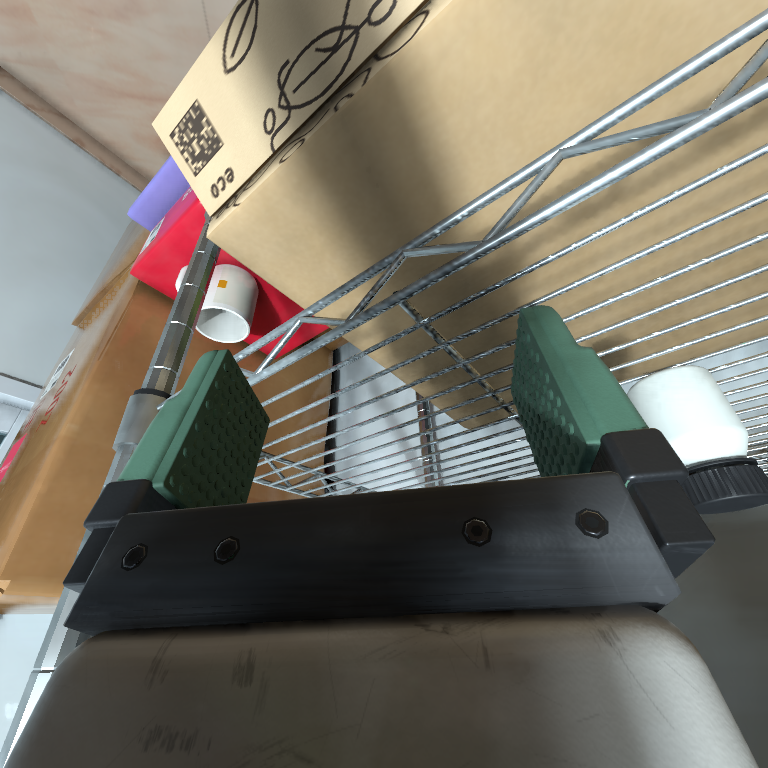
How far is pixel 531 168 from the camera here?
0.144 m

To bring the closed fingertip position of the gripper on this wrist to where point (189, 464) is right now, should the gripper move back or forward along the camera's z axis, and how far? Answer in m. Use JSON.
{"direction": "back", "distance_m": 0.035}

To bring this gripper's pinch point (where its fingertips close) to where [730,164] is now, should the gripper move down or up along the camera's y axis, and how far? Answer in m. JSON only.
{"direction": "up", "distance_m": 0.066}

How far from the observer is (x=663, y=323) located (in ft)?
1.218

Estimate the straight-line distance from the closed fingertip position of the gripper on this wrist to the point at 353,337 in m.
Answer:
0.247

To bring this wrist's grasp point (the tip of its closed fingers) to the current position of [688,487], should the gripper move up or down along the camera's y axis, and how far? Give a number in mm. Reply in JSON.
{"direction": "down", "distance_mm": 58}

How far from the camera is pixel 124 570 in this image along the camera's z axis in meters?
0.065

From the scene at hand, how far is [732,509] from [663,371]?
7.9 cm

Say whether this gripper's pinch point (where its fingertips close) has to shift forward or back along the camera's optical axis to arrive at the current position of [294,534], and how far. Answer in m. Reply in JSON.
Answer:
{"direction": "back", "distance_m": 0.067}

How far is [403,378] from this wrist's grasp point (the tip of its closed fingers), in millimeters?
310

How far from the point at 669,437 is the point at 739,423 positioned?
32mm

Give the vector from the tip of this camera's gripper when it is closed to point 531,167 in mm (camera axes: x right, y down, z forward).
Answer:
(60, -81, 13)

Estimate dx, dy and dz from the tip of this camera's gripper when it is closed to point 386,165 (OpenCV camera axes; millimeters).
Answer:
(4, -135, 102)

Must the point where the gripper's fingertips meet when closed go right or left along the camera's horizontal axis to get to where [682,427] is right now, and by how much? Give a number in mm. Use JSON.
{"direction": "right", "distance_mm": 162}

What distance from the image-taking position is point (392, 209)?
0.258 meters

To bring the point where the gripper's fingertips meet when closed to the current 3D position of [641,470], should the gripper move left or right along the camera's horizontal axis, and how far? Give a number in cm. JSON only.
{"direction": "right", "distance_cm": 5.0}

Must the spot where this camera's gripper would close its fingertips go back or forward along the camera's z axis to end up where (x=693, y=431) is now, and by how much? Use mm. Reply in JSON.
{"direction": "forward", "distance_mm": 60}

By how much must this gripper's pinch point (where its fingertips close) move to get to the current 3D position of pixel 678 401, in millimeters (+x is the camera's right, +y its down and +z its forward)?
(164, 14, 70)

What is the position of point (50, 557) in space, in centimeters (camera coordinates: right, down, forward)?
(-36.5, 19.0, 40.1)

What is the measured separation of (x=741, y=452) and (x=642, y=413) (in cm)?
4.6
